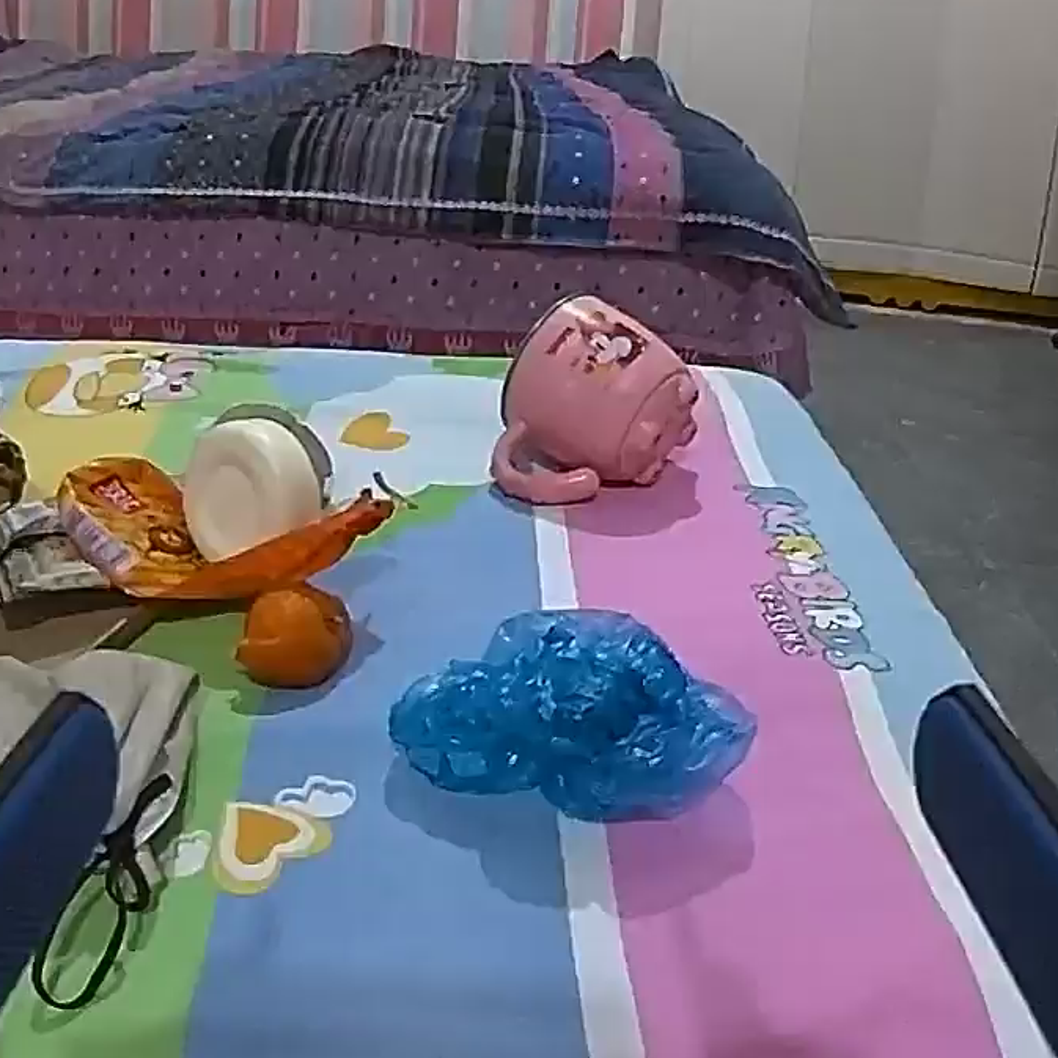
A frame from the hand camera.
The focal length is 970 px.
1. Measure longest side of the blue plastic bag. (in centimetres)
9.7cm
2. Width of the pink ceramic mug please. (in centimetres)
8.3cm
3. Kindly provide the distance between the blue plastic bag at (580, 708) and the pink ceramic mug at (598, 403). (in centimetres)
19.6cm
4. Which one is closer to the lens, the blue plastic bag or the pink ceramic mug, in this image?
the blue plastic bag
